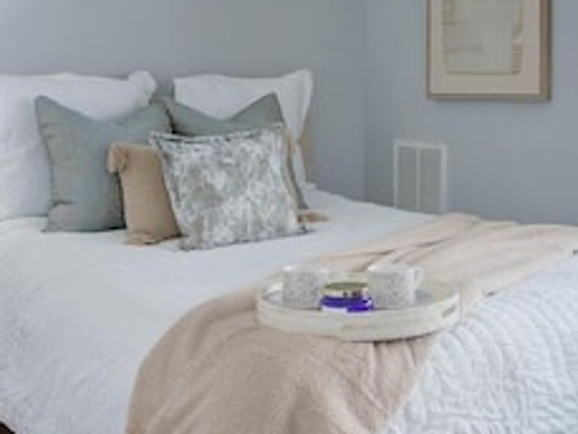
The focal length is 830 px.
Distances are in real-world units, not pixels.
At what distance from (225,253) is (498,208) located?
5.15 feet

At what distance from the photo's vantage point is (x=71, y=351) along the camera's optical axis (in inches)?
85.0

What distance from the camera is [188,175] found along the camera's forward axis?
2740 mm

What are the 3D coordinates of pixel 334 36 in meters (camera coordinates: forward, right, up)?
(4.23, 0.24, 0.94)

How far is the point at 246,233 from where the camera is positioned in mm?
2752

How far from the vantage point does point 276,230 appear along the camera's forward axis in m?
2.82

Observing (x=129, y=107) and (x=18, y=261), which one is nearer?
(x=18, y=261)

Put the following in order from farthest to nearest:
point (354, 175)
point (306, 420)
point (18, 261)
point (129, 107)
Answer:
1. point (354, 175)
2. point (129, 107)
3. point (18, 261)
4. point (306, 420)

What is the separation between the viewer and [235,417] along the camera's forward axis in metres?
1.54

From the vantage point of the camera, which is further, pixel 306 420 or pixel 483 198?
pixel 483 198

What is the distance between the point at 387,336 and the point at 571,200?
1965 millimetres

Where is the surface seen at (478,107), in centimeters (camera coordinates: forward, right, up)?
(372, 87, 50)

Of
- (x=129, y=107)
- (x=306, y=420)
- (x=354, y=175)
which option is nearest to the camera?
(x=306, y=420)

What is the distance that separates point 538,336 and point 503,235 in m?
0.65

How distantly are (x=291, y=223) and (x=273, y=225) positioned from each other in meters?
0.08

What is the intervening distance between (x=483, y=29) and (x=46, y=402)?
2378 mm

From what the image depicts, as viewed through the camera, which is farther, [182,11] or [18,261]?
[182,11]

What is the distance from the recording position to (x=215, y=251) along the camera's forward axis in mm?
2634

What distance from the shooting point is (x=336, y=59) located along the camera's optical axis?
4.25 m

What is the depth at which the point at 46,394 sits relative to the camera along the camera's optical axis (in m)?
2.27

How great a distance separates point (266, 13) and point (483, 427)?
2750mm

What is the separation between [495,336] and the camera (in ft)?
5.77

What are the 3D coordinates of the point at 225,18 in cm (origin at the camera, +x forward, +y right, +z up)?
(389, -29, 94)
